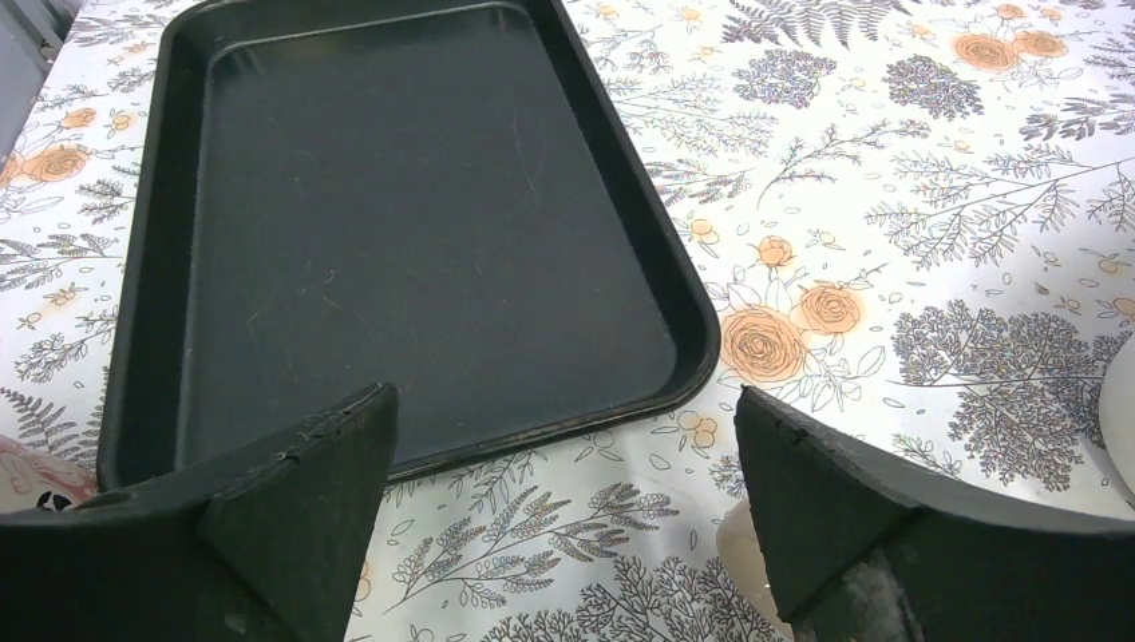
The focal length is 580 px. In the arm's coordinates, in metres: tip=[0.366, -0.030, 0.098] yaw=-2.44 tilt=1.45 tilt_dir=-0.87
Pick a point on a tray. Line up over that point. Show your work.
Tray: at (403, 228)
Going straight down, the gripper lands at: (565, 500)
Offset right in the image ≈ -0.083 m
Offset up in the image ≈ 0.138 m
Image right, in the arm's axes = (cos(yaw), sin(yaw)) = (cos(-2.44), sin(-2.44)) = (-0.764, -0.645)
Image up, in the arm's axes = (-sin(yaw), cos(yaw)) = (0.645, -0.764)
Move = offset right × image right + offset up × image up = -0.083 × (-0.764, -0.645) + 0.138 × (0.645, -0.764) = (0.152, -0.052) m
New position = tip + move = (0.366, -0.030) + (0.152, -0.052) = (0.518, -0.082) m
Distance to move = √(0.152² + (-0.052)²) = 0.161 m
Lined up before moving (within 0.02 m)? 0.161 ≥ 0.02, so no
